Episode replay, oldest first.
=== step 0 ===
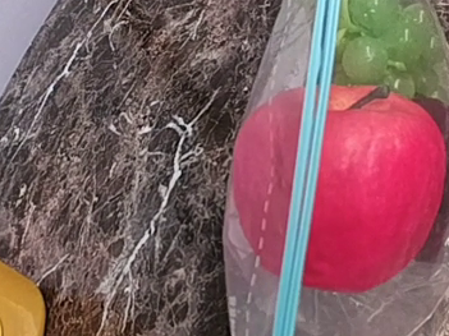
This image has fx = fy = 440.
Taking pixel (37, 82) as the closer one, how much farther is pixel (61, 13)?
9.0 cm.

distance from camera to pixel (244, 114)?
34.3 cm.

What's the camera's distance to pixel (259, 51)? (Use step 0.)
38.5 cm.

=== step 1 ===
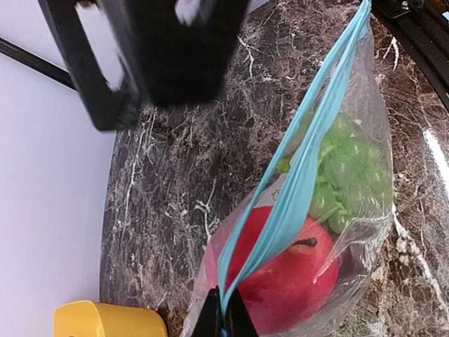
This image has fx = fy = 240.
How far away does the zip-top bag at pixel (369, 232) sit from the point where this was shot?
18.2 cm.

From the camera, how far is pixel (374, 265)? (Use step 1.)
17.7 cm.

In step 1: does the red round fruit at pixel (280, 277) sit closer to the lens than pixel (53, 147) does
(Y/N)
Y.

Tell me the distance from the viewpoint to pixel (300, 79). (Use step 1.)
30.5 cm.

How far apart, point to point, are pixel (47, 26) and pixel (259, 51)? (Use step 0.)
43.2 cm.

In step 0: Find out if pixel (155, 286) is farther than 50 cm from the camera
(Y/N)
N.

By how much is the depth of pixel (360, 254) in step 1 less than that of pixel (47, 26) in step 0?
47.1 cm.

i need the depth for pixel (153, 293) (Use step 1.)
36.1 cm.

